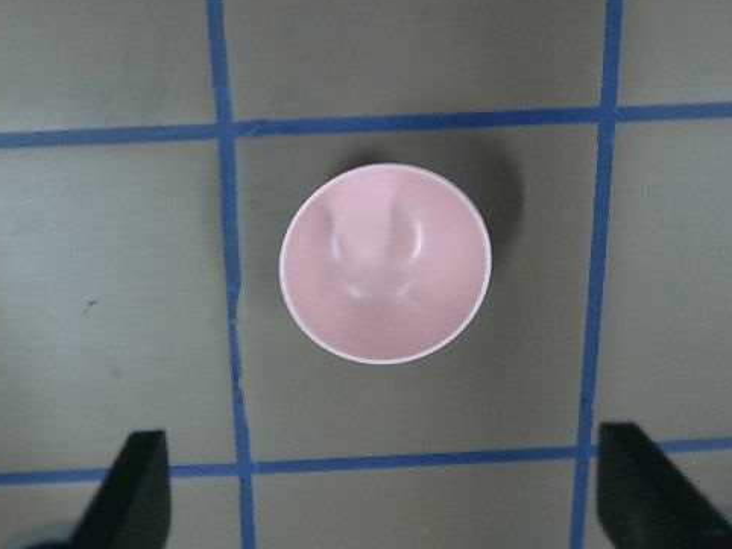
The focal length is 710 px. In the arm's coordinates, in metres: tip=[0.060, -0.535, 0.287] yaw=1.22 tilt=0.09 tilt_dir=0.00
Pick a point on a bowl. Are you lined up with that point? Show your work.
Bowl: at (384, 264)
Where the gripper would land: (335, 196)
Error right in the image ≈ 0.031 m
Error up in the image ≈ -0.046 m
Image right, in the arm's axes = (cos(yaw), sin(yaw)) = (cos(1.22), sin(1.22)) = (0.344, 0.939)
Image up, in the arm's axes = (-sin(yaw), cos(yaw)) = (-0.939, 0.344)
Move = error right · image right + error up · image up = 0.031 · (0.344, 0.939) + (-0.046) · (-0.939, 0.344) = (0.054, 0.013) m
Goal = tip + move = (0.060, -0.535) + (0.054, 0.013) = (0.114, -0.522) m
Distance to move = √(0.054² + 0.013²) = 0.056 m
Lined up (within 0.02 m)? 0.056 ≥ 0.02, so no
